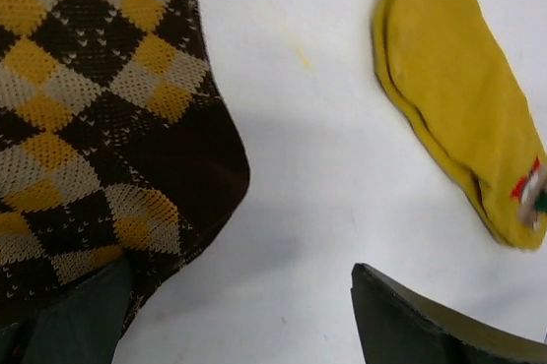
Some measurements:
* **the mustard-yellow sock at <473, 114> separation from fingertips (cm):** 20.4
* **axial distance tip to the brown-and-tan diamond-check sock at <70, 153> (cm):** 1.4
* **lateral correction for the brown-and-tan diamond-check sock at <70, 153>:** left
